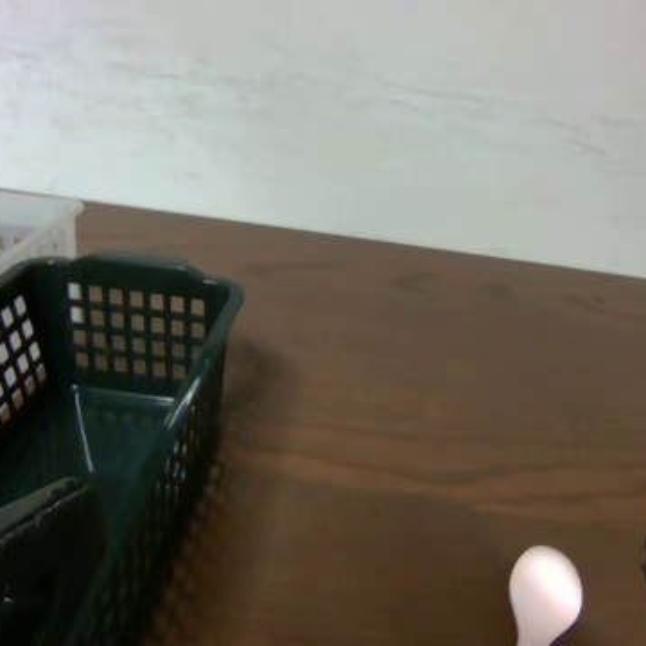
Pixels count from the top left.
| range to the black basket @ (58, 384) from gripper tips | 31.4 centimetres |
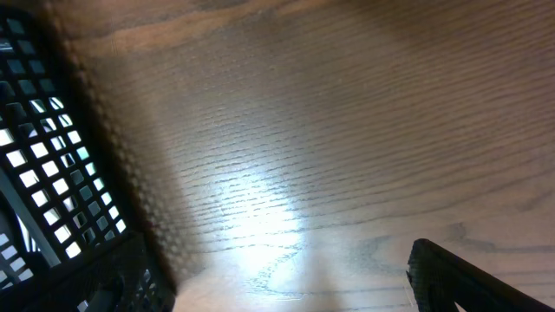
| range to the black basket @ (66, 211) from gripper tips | 14.6 centimetres |
